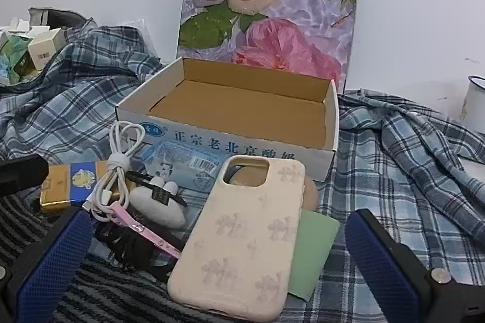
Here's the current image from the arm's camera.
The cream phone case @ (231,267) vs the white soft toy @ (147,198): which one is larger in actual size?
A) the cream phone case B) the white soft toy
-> A
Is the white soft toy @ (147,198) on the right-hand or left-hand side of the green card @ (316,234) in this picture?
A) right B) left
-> B
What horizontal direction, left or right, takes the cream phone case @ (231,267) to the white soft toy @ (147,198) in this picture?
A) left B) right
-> A
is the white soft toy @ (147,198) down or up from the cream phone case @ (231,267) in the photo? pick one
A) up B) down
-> A
